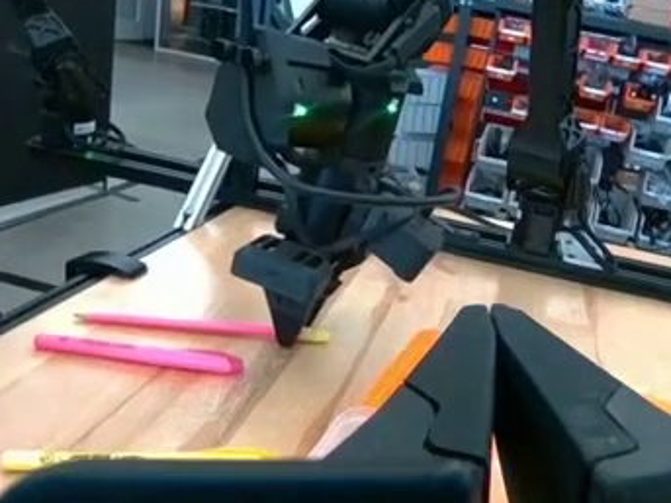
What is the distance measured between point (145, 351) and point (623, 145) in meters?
2.007

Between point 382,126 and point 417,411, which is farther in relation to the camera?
point 382,126

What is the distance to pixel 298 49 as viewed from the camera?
364 mm

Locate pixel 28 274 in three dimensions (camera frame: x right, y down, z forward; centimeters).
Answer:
(-104.2, 7.6, 234.1)

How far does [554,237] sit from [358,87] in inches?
16.00

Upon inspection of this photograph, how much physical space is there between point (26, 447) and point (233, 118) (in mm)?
206

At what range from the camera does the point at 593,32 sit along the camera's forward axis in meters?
2.055

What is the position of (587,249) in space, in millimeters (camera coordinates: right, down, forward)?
(292, -2, 698)

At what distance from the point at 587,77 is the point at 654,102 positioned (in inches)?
9.57

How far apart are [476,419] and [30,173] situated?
3.067 m

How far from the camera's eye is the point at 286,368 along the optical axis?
1.499ft

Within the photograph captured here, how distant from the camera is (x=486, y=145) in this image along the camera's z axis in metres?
2.524

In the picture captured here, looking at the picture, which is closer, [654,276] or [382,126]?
[382,126]

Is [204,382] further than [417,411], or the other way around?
[204,382]

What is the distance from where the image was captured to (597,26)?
202.9cm

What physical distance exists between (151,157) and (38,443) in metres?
0.516

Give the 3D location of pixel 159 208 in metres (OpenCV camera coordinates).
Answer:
(-0.821, -0.209, 3.143)

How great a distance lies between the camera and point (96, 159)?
82.6 centimetres

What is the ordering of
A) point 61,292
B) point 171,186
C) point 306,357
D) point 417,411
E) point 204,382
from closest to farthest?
point 417,411 < point 204,382 < point 306,357 < point 61,292 < point 171,186

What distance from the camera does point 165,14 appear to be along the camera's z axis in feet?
16.155

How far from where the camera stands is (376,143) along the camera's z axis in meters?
0.409

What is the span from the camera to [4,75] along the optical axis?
258.6 centimetres

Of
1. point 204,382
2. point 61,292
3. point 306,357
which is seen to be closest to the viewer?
point 204,382
